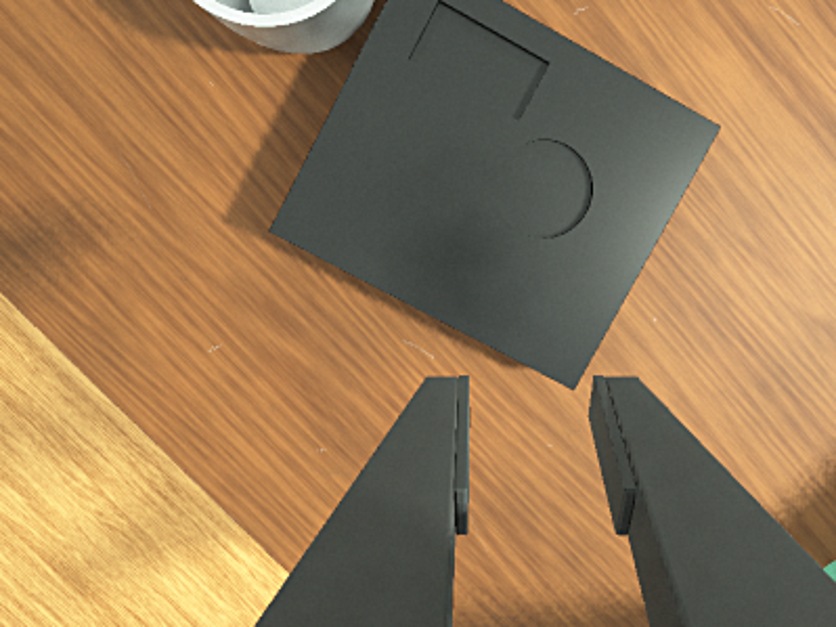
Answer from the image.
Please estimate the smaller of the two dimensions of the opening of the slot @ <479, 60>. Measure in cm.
3.3 cm
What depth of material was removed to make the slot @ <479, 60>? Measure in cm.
0.4 cm
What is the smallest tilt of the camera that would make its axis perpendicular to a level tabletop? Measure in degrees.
11 deg
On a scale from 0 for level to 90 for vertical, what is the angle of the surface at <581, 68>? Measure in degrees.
0 deg
